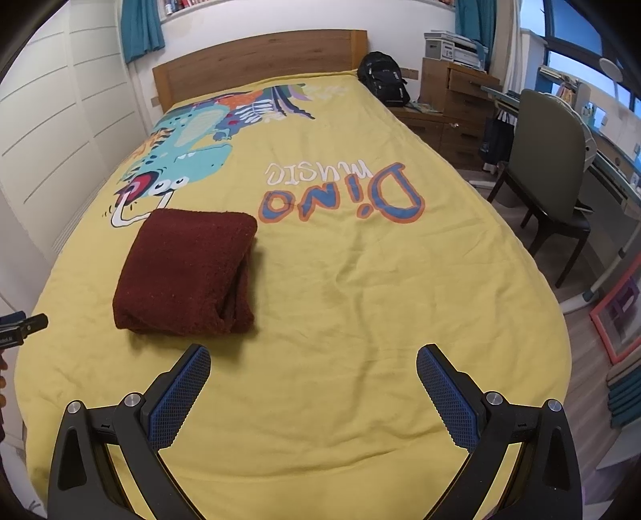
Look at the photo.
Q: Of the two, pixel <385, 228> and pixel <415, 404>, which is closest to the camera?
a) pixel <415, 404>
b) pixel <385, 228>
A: a
